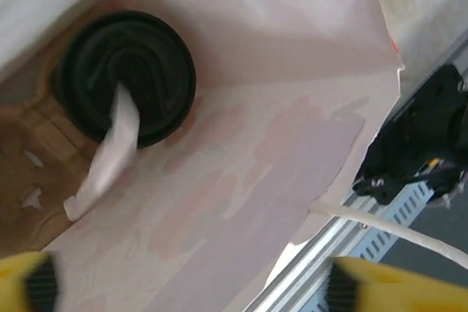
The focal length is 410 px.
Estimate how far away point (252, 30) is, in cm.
21.2
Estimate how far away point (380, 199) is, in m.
0.476
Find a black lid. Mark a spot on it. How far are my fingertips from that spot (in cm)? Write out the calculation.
Where the fingertips would meet: at (192, 275), depth ≈ 9.4 cm
Black lid: at (129, 49), depth ≈ 24.9 cm
Ahead = object depth − fingertip depth = 24.9 − 9.4 = 15.5 cm
Right of the fingertips ≈ -3.7 cm
Down from the fingertips ≈ -8.0 cm
Distance = √(ahead² + right² + down²) = √(15.5² + (-3.7)² + (-8.0)²) = 17.8 cm
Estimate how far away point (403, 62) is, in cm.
49.1
